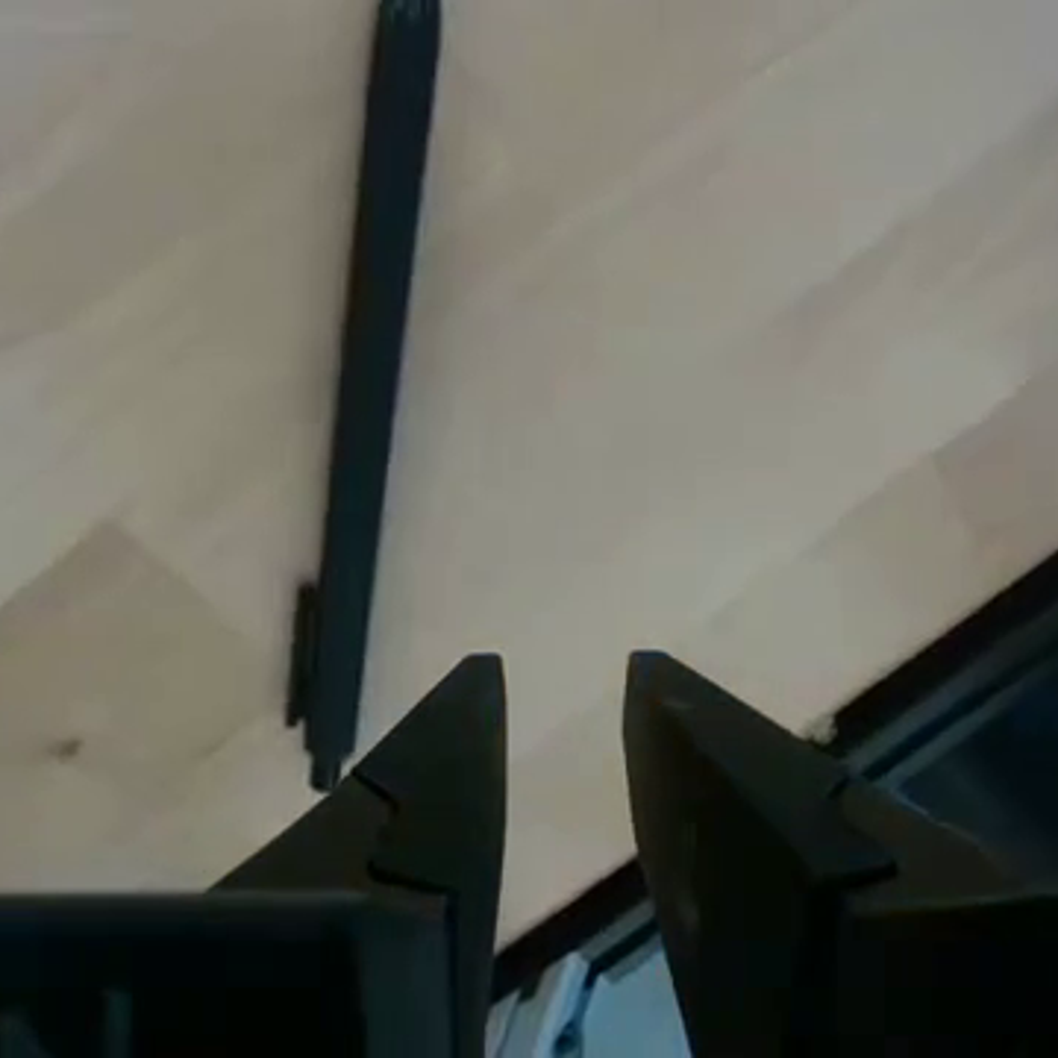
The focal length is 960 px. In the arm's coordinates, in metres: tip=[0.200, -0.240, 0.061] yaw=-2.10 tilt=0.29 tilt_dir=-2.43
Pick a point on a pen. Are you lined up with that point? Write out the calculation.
Pen: pixel (362, 383)
Spot straight below the gripper: (415, 477)
Error right in the picture ~ -0.010 m
Error up in the picture ~ 0.019 m
Picture right, in the arm's axes = (cos(yaw), sin(yaw)) = (cos(-2.10), sin(-2.10)) = (-0.505, -0.863)
Picture up, in the arm's axes = (-sin(yaw), cos(yaw)) = (0.863, -0.505)
Move = error right * picture right + error up * picture up = -0.010 * (-0.505, -0.863) + 0.019 * (0.863, -0.505) = (0.021, -0.001) m
New position = tip + move = (0.200, -0.240) + (0.021, -0.001) = (0.221, -0.241) m
Distance to move = sqrt(0.021**2 + (-0.001)**2) = 0.021 m
Lined up (within 0.02 m)? 0.021 >= 0.02, so no
